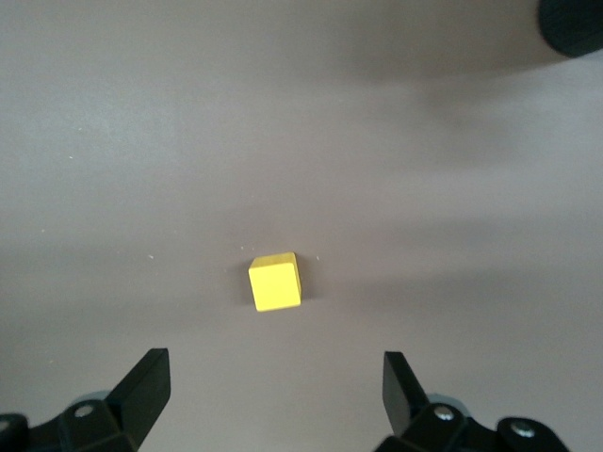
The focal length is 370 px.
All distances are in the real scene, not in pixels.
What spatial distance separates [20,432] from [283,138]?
1.164 ft

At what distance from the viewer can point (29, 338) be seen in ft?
1.489

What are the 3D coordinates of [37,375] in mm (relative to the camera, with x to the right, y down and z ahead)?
(-342, 190, 463)

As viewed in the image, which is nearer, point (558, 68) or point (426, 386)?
point (558, 68)

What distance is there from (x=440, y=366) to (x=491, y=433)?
400mm

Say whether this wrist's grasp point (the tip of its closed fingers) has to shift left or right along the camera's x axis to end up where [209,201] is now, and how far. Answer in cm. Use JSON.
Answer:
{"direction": "left", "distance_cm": 9.9}

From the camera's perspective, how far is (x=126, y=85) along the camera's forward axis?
0.400 m

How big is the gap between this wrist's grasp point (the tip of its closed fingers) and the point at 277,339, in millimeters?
304

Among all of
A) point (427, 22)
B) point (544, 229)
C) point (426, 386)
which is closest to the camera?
point (427, 22)

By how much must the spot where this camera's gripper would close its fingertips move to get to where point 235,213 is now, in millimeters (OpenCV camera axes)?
(-69, -76, 263)

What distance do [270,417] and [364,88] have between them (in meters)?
0.426

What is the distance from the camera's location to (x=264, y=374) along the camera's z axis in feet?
1.525

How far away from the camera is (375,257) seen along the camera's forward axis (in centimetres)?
43.8

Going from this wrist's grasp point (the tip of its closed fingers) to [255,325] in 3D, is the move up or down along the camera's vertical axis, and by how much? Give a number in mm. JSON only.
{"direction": "down", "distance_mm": 62}

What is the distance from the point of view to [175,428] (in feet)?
1.572

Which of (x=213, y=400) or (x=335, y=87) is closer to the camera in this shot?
(x=335, y=87)

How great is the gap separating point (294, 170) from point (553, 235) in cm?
32.1

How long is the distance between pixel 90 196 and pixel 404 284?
38.7cm

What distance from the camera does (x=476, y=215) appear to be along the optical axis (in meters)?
0.430

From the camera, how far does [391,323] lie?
1.487ft

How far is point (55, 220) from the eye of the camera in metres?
0.427

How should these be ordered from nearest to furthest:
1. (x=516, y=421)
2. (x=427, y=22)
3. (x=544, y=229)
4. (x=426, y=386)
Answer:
(x=516, y=421)
(x=427, y=22)
(x=544, y=229)
(x=426, y=386)

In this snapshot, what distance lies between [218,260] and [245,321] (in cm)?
8.4

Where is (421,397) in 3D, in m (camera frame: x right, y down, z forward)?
(0.038, 0.054, 0.115)

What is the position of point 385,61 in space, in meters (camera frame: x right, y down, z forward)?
(0.090, -0.182, 0.398)

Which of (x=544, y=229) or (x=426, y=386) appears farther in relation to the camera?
(x=426, y=386)

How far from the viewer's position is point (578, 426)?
0.481 meters
